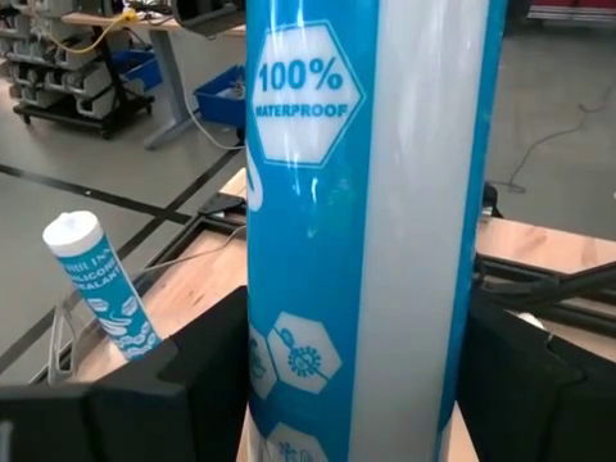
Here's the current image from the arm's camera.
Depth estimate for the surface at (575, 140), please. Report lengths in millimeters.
2396

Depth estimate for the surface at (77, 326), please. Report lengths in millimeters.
539

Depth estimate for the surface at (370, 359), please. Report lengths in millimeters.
72

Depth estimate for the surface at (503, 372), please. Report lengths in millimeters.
73

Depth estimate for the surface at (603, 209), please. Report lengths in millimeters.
1928

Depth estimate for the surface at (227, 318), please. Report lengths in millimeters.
84

